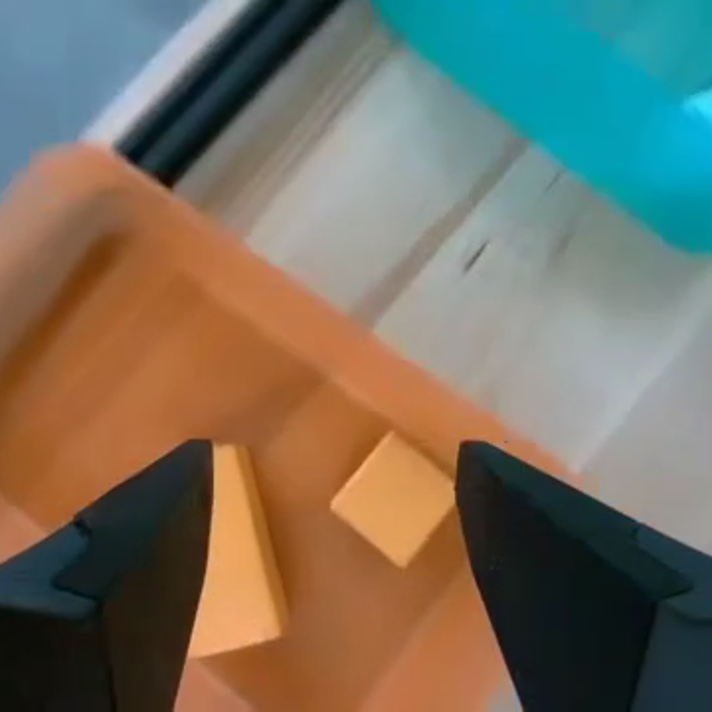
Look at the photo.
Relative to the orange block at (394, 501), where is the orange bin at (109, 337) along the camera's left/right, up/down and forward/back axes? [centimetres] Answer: 10.0 to the left; 5.2 up; 4.7 forward
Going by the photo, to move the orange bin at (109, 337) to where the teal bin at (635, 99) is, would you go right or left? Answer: right
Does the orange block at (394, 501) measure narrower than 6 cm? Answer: yep
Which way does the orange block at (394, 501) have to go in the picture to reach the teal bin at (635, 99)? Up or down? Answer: up
